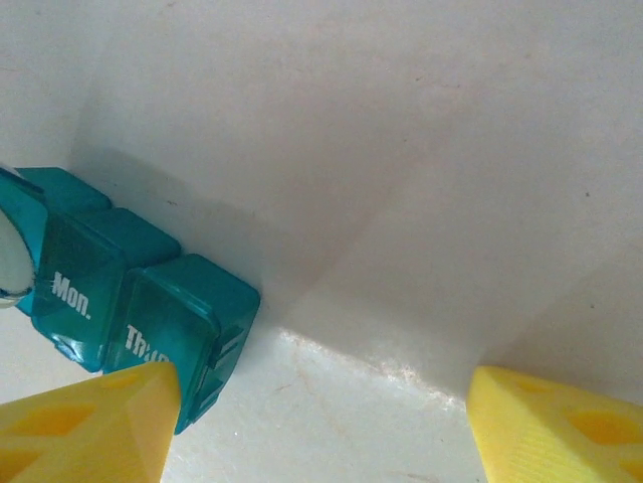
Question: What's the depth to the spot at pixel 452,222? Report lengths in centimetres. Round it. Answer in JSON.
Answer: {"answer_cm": 9}

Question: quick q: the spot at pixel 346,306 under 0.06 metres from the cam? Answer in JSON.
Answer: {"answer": false}

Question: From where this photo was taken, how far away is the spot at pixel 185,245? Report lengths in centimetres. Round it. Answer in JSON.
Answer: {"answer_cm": 11}

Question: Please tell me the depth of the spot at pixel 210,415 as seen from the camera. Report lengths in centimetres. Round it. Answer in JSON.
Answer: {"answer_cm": 13}

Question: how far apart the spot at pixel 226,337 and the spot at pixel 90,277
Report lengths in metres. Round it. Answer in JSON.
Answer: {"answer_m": 0.04}

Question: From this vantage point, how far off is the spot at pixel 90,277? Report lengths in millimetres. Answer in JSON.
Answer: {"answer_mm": 100}

